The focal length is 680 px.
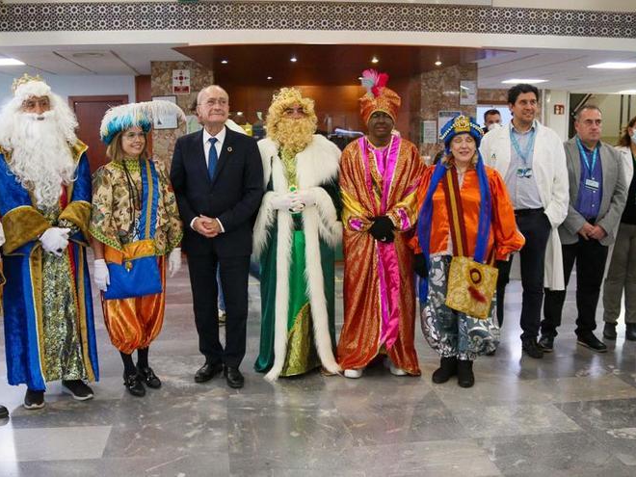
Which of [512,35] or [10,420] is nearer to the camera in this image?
[10,420]

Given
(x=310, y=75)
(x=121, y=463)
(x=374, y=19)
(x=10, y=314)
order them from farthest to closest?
(x=310, y=75) → (x=374, y=19) → (x=10, y=314) → (x=121, y=463)

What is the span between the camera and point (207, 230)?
3775 mm

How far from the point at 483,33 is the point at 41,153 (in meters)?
5.70

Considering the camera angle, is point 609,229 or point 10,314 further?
point 609,229

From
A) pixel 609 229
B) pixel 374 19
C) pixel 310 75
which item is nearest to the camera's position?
pixel 609 229

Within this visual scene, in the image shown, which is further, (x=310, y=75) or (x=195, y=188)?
(x=310, y=75)

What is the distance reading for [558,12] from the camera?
309 inches

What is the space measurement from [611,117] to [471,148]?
16.4 m

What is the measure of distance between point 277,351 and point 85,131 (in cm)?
811

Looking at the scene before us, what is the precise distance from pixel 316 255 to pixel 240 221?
0.52m

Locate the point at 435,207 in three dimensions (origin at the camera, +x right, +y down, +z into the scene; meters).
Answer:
(0.67, -0.18, 3.88)

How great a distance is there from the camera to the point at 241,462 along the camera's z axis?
3023mm

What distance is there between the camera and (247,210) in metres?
3.85

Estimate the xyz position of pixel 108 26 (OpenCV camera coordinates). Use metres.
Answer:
(-2.24, -2.27, 7.21)

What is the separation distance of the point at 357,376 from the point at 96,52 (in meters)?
5.63

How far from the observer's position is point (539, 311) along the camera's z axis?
181 inches

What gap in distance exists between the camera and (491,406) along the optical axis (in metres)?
3.69

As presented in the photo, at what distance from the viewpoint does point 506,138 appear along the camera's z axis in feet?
14.7

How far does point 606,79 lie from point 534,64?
3.08 m

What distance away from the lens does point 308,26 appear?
724cm

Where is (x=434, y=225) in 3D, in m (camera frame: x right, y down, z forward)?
(0.67, -0.08, 3.89)

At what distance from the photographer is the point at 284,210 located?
13.0ft
